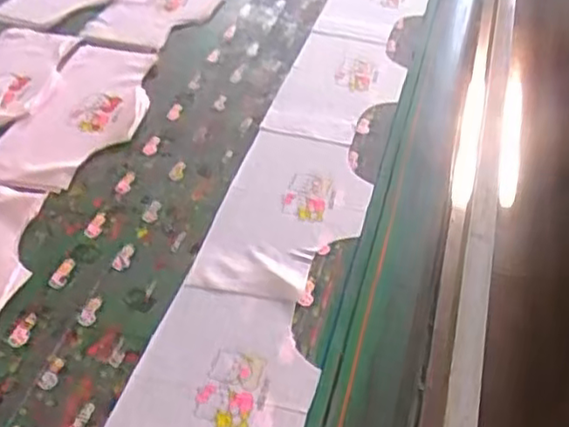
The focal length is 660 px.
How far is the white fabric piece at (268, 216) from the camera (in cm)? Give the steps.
Opposite edges: (324, 141), (252, 296)
Actual size ≈ 19.8 cm
Size in pixels = √((324 − 252)² + (296 − 141)²) = 171 px
Distance from the camera = focal length × actual size / size in pixels = 660 × 19.8 / 171 = 76.4 cm
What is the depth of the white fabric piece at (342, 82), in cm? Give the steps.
Opposite edges: (284, 79), (396, 102)
Actual size ≈ 16.5 cm
Size in pixels = √((396 − 284)² + (102 − 79)²) = 114 px
Distance from the camera = focal length × actual size / size in pixels = 660 × 16.5 / 114 = 95.5 cm
